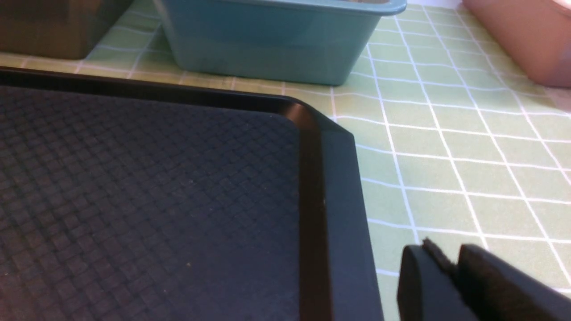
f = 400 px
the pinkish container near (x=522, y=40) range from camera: 17.3 in
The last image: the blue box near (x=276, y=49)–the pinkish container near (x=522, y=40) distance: 11.4 in
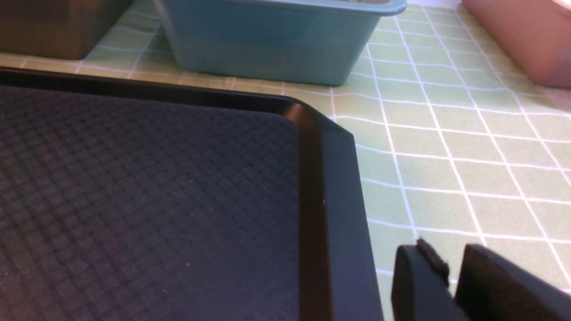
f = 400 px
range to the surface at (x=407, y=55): 17.1 in
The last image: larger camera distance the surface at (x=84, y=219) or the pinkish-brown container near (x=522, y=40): The pinkish-brown container near (x=522, y=40)
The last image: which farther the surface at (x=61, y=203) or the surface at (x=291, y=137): The surface at (x=291, y=137)
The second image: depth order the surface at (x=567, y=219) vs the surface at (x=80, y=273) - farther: The surface at (x=567, y=219)
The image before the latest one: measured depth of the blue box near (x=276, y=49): 13.0 in
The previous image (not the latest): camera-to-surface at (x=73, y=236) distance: 8.5 in
